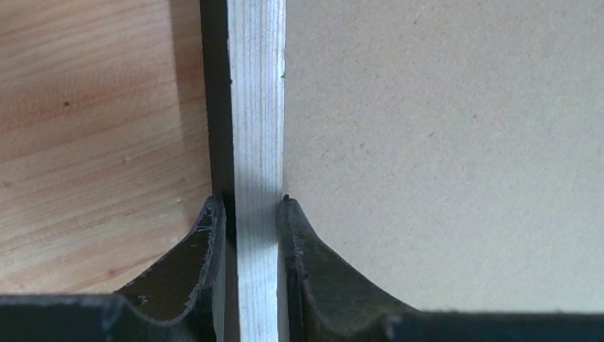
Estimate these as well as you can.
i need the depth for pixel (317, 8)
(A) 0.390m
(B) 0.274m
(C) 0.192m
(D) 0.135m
(D)
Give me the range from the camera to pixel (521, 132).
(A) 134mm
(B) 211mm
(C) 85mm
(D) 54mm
(B)
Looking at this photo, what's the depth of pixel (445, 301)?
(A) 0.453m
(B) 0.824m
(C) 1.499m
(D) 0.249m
(D)
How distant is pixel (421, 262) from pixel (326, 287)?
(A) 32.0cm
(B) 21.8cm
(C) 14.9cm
(C)
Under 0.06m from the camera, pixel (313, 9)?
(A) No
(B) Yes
(A)
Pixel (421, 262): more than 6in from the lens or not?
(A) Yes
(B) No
(A)
